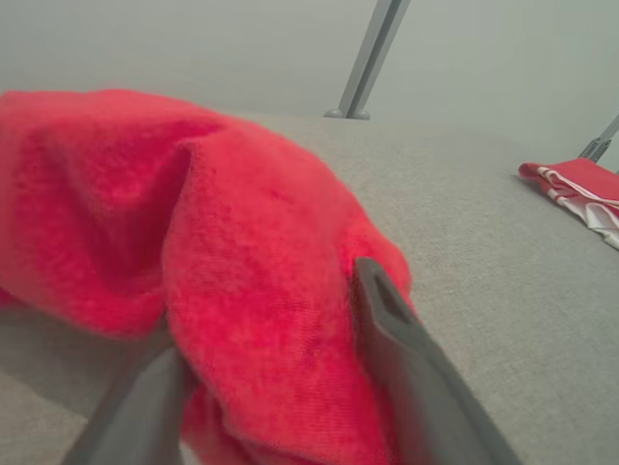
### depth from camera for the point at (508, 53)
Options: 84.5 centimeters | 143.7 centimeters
84.5 centimeters

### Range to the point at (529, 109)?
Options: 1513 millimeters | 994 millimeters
994 millimeters

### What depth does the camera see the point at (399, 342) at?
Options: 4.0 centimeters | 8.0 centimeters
8.0 centimeters

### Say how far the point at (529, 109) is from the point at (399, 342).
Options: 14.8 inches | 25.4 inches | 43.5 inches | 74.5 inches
43.5 inches

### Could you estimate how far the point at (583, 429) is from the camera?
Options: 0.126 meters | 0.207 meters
0.207 meters

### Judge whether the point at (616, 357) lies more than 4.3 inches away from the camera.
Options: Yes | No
Yes

